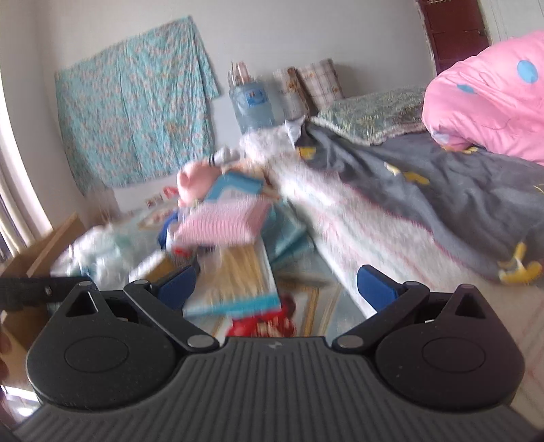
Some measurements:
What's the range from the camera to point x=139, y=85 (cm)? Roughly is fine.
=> 159
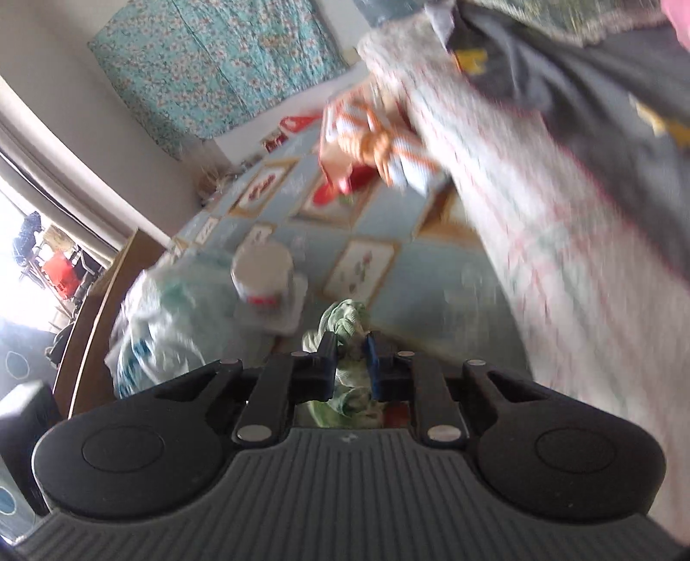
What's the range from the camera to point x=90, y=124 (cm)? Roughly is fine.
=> 126
